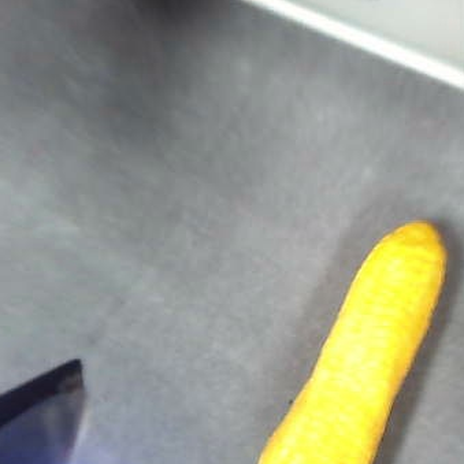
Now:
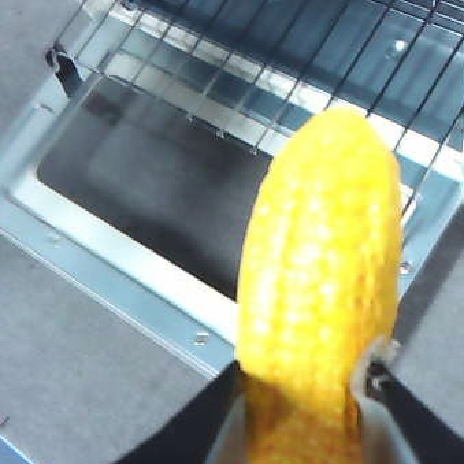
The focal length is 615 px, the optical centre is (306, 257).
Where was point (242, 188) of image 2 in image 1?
[185, 90]
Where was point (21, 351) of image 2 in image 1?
out of view
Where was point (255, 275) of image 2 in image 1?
moved
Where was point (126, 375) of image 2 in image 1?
[60, 331]
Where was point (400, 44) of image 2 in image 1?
out of view
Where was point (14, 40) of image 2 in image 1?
out of view
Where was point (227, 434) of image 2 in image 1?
on the gripper
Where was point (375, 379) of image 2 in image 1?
on the gripper
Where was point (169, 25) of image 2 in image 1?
out of view
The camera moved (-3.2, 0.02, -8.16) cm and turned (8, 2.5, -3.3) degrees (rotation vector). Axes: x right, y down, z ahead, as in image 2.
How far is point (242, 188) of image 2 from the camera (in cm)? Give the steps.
In image 1: (185, 90)
Lens distortion: small
Without the rotation = (185, 90) rotated by (-8, -2.5, 3.3) degrees = (168, 171)
Shift in x = 168 - 242 = -74 px
Pixels from centre = 168 - 306 = -138 px
Depth = (focal length * move right - pixels from centre * move ahead) / shift = (615 * (-3.2) - (-138) * (-8.16)) / (-74) = (-1968 - 1126.08) / (-74) = -3094.08 / (-74) = 41.8 cm
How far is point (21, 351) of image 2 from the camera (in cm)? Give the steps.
In image 1: out of view, so can't triangulate
Estimated depth: about 41.0 cm
